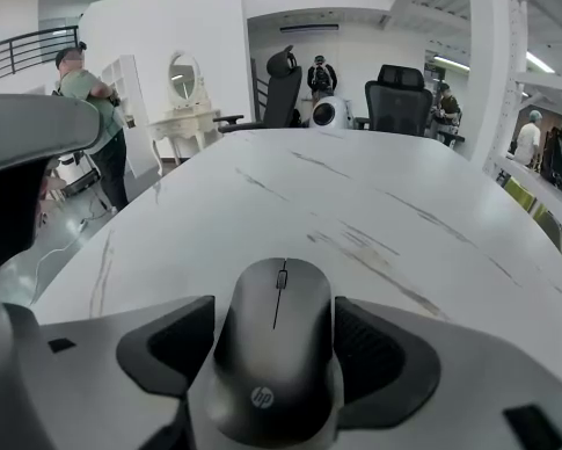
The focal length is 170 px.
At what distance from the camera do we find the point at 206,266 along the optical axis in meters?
0.143

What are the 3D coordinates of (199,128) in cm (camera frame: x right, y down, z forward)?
(-84.9, -101.5, 157.6)

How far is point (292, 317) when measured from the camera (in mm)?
89

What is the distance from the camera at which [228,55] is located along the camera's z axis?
4.299 feet

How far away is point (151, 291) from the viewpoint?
12.2 centimetres

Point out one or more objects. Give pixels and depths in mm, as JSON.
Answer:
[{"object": "mouse", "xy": [276, 349], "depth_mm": 75}]

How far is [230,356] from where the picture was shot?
0.075 m

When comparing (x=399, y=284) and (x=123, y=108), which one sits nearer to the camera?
(x=399, y=284)

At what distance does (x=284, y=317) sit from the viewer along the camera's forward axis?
0.088 m

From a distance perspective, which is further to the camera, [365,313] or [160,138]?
[160,138]

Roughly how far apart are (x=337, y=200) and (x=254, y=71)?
2.171m

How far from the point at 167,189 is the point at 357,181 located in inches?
11.81

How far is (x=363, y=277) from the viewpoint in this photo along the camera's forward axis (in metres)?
0.128

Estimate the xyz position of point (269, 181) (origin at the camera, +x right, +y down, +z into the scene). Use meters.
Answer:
(-0.017, -0.063, 0.249)

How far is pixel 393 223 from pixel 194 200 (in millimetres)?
248

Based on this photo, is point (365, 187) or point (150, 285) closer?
point (150, 285)

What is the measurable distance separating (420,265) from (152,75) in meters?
3.106

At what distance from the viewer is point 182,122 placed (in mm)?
1546
